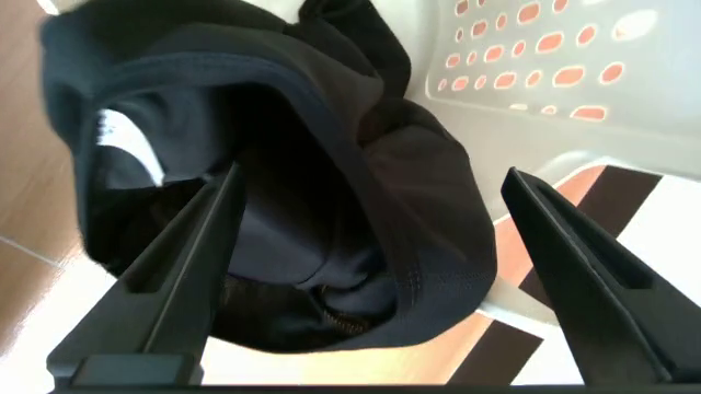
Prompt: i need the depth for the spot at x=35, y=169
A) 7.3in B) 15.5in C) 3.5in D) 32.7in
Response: B) 15.5in

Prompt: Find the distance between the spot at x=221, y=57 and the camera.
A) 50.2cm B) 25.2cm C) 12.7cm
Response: C) 12.7cm

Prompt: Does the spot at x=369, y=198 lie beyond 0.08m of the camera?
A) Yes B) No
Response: A) Yes

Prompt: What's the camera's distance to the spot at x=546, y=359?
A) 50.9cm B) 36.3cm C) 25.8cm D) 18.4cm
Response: A) 50.9cm

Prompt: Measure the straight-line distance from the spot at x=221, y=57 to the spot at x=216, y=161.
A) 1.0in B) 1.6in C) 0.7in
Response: B) 1.6in

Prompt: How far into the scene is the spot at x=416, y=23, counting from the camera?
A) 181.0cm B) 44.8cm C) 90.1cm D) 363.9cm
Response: B) 44.8cm

